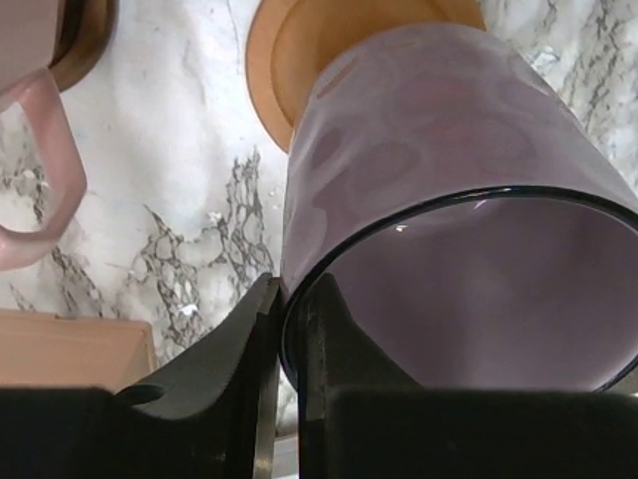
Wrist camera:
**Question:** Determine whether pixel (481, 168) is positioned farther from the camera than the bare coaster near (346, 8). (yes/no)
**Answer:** No

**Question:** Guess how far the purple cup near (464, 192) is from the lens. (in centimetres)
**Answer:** About 10.4 centimetres

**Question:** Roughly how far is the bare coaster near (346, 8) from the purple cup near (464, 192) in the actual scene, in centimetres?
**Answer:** About 12.2 centimetres

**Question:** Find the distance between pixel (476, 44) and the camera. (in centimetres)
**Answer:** About 15.2 centimetres

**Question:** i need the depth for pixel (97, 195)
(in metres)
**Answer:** About 0.256 metres

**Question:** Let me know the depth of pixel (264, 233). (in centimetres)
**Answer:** About 25.9 centimetres

